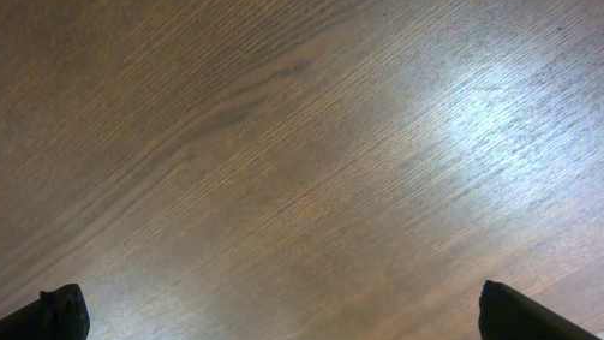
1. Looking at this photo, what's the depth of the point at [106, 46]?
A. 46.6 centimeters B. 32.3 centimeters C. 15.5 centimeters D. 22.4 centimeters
D. 22.4 centimeters
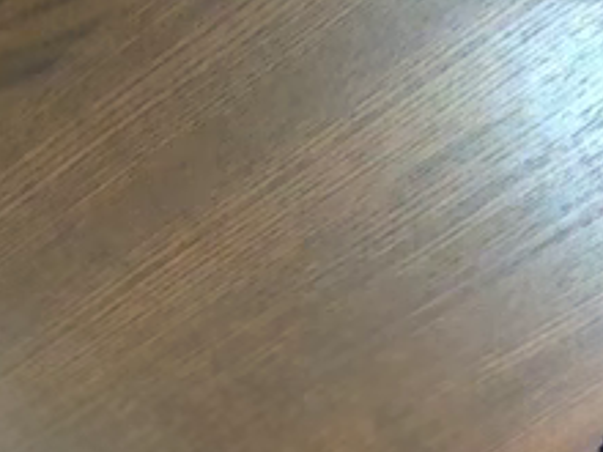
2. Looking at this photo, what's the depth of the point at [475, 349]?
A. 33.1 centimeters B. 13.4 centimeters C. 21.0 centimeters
A. 33.1 centimeters
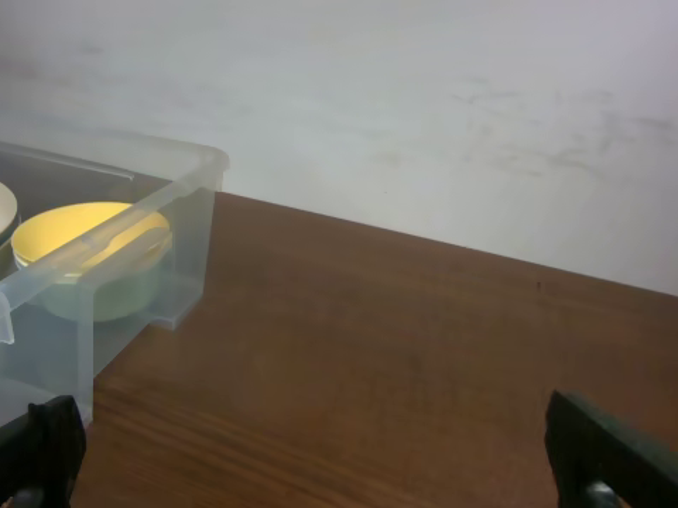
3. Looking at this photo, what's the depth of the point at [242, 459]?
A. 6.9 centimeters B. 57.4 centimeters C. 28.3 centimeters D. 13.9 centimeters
C. 28.3 centimeters
